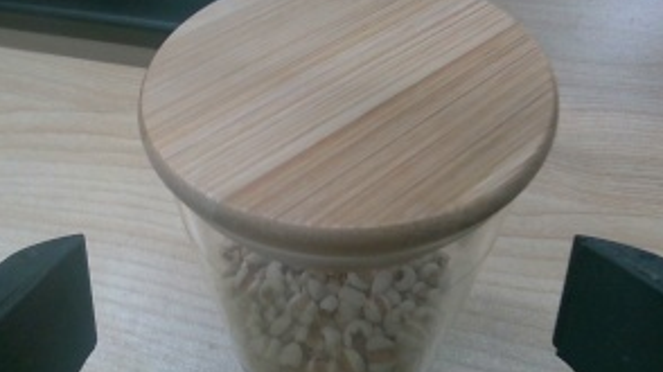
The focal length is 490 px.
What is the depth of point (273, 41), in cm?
8.4
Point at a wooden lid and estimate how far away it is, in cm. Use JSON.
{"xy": [350, 100], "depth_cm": 7.4}
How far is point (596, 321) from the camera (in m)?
0.083
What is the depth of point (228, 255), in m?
0.074
